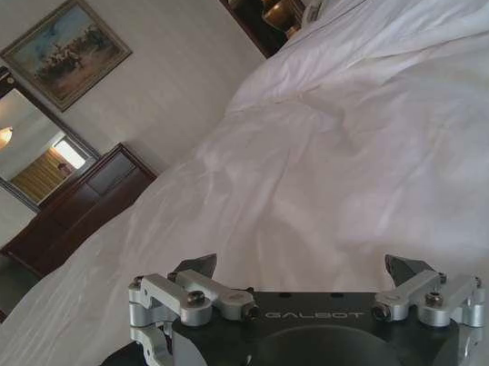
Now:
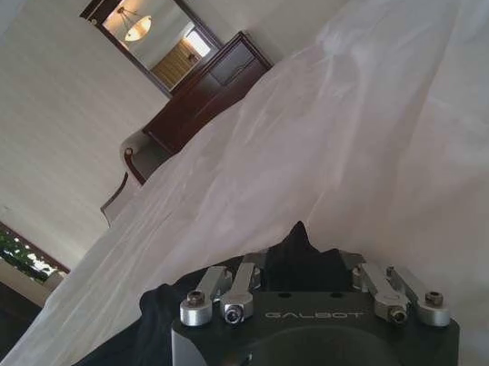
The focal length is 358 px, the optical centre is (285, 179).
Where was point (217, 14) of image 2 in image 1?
[94, 127]
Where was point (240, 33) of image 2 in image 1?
[119, 144]
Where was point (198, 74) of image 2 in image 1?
[73, 185]
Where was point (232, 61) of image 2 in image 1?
[111, 171]
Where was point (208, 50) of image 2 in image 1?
[83, 160]
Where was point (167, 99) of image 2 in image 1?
[34, 214]
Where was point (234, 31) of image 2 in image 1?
[112, 143]
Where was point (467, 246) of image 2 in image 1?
[291, 278]
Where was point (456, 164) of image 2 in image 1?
[287, 239]
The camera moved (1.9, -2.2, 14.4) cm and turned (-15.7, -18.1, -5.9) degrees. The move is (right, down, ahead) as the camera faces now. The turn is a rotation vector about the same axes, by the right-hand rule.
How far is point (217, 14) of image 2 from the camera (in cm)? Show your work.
Same point in image 1: (94, 127)
Lens distortion: small
With the camera's turn undone = (94, 127) rotated by (15.7, 18.1, 5.9) degrees = (224, 17)
Parallax in x = 224 − 217 = 7 px, too small to triangulate
Depth by eye ≈ 306.4 cm
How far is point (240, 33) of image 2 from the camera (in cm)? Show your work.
Same point in image 1: (119, 144)
Lens distortion: small
With the camera's turn undone = (119, 144) rotated by (15.7, 18.1, 5.9) degrees = (245, 36)
Parallax in x = 245 − 240 = 5 px, too small to triangulate
Depth by eye ≈ 270.7 cm
